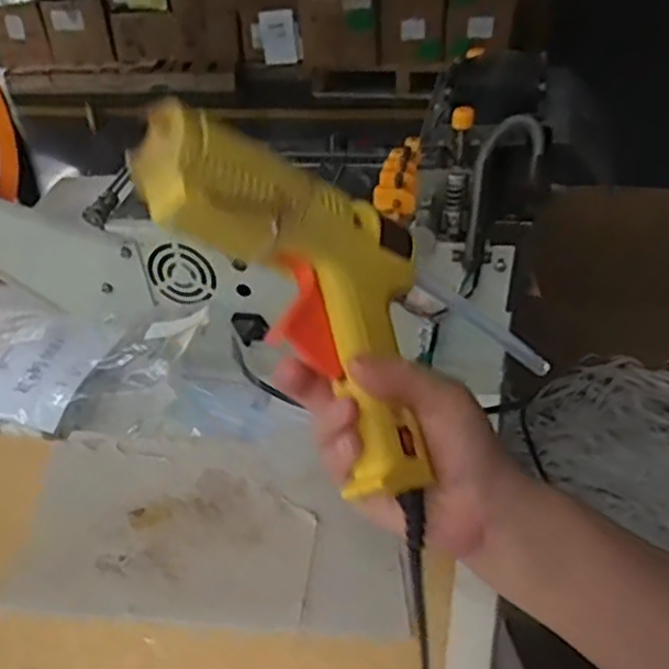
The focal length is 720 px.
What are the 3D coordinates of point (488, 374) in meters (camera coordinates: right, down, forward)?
(0.152, 0.043, 0.748)

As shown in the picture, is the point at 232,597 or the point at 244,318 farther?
the point at 244,318

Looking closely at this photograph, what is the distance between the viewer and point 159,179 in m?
0.31

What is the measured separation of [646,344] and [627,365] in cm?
4.8

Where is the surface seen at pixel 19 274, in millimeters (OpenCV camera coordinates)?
(-350, -67, 785)

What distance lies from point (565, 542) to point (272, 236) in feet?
0.71

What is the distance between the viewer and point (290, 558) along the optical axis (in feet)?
1.70

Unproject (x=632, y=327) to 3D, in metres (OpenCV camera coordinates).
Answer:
(0.516, -0.003, 1.349)

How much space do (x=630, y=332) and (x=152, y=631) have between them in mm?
1113

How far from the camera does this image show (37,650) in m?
0.46

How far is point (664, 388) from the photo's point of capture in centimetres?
139.7

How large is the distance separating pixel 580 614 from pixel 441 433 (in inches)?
5.00

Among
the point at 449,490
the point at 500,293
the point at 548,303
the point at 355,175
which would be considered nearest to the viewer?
the point at 449,490

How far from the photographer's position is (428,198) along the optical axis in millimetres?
645

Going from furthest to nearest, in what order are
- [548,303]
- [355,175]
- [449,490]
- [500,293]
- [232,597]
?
[548,303] → [355,175] → [500,293] → [232,597] → [449,490]

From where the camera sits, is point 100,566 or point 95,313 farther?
point 95,313

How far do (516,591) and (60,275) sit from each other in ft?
1.94

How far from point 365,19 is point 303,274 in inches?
104.50

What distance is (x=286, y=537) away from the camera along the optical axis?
20.93 inches

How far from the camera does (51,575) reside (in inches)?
20.09

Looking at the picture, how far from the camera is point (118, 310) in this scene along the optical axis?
2.554 ft

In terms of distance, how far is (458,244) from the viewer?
2.166 ft
